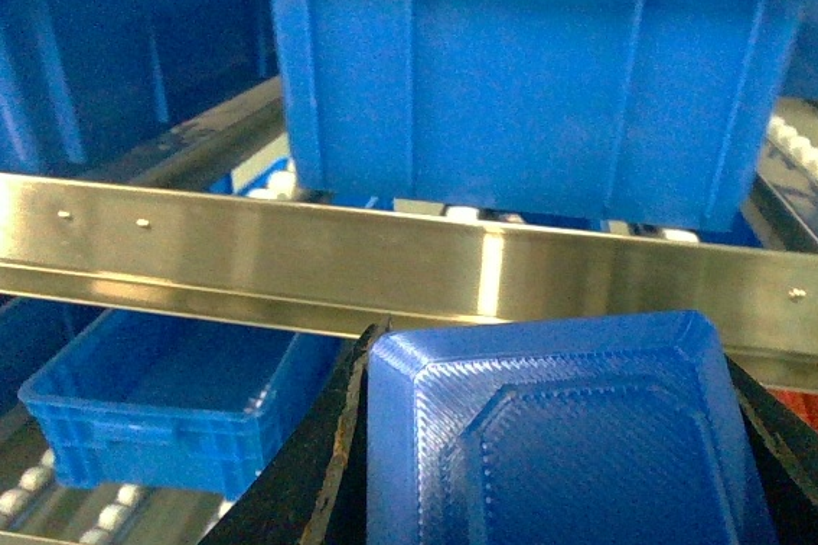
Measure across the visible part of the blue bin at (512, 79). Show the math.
Actual size ≈ 30.5 cm
Opposite edges: (281, 65), (775, 96)
Size in the image = √((775 − 281)² + (96 − 65)²) = 495 px
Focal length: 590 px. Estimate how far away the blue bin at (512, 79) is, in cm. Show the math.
Depth = focal length × actual size ÷ size in the image = 590 × 30.5 ÷ 495 = 36.4 cm
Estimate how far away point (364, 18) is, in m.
0.353
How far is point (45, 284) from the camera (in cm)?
41.6
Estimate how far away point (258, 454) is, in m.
0.736
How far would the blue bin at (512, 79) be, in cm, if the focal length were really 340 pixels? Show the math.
Depth = focal length × actual size ÷ size in the image = 340 × 30.5 ÷ 495 = 20.9 cm
